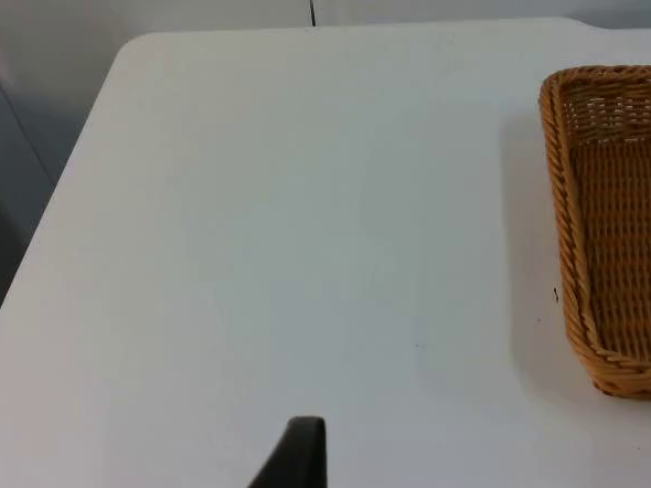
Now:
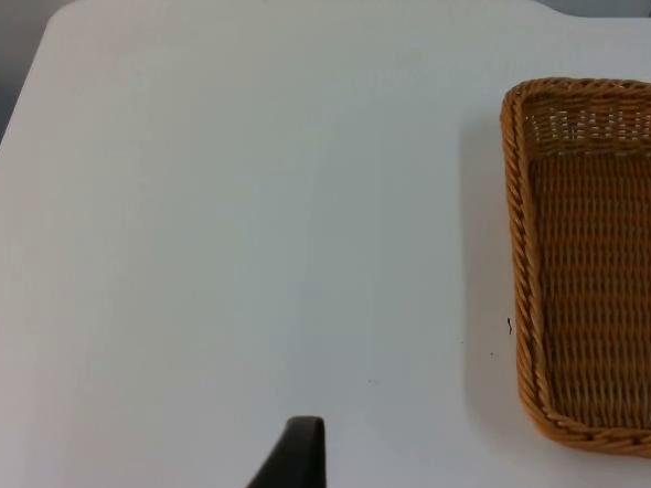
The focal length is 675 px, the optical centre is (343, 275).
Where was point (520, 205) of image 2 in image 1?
[561, 172]
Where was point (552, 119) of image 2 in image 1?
[589, 106]
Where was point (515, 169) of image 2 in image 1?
[556, 143]
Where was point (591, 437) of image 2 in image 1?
[642, 372]
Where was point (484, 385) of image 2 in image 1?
[533, 346]
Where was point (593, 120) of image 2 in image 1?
[630, 106]
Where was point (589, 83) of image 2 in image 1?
[623, 70]
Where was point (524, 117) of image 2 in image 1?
[562, 103]
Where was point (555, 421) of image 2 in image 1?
[604, 356]
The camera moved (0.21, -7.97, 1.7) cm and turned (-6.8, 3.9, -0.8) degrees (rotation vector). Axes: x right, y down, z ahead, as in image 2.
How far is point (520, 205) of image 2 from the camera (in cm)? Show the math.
Match in image 1: (561, 172)
Lens distortion: small
Without the rotation = (561, 172) rotated by (6.8, -3.9, 0.8) degrees = (518, 94)
Disparity in y = 94 − 205 = -111 px
Pixels from centre = 94 − 275 = -181 px
Depth = (focal length × move down − pixels from centre × move ahead) / disparity = (675 × (-7.97) − (-181) × 1.7) / (-111) = (-5379.75 − (-307.7)) / (-111) = -5072.05 / (-111) = 45.7 cm
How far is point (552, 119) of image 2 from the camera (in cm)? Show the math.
Match in image 1: (589, 106)
Lens distortion: small
Without the rotation = (589, 106) rotated by (6.8, -3.9, 0.8) degrees = (549, 26)
Disparity in y = 26 − 119 = -93 px
Pixels from centre = 26 − 275 = -249 px
Depth = (focal length × move down − pixels from centre × move ahead) / disparity = (675 × (-7.97) − (-249) × 1.7) / (-93) = (-5379.75 − (-423.3)) / (-93) = -4956.45 / (-93) = 53.3 cm
